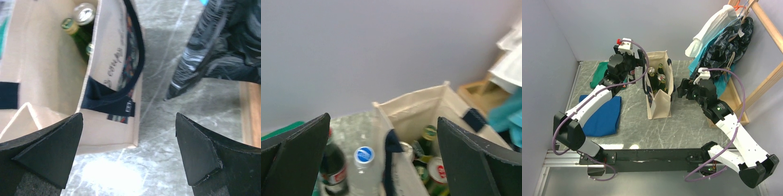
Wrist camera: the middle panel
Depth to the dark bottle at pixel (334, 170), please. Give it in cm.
32
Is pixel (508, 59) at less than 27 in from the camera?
yes
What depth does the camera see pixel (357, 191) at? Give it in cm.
32
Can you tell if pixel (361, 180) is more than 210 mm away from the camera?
yes
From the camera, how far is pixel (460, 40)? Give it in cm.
54
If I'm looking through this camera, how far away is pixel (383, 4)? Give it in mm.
385
